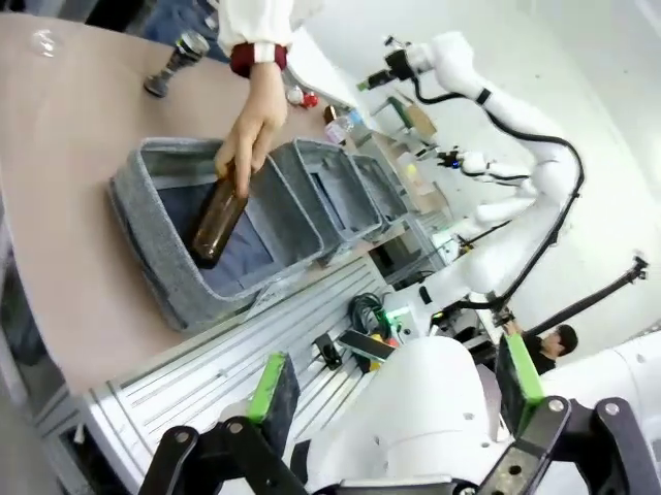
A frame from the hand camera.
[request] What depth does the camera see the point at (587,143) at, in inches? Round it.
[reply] 111
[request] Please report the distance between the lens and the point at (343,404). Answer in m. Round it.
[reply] 0.81
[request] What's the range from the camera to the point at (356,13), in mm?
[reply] 2721
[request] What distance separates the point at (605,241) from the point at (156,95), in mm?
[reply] 3924
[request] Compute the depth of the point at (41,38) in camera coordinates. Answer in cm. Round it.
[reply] 40
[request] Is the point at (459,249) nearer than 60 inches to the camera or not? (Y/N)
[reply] N
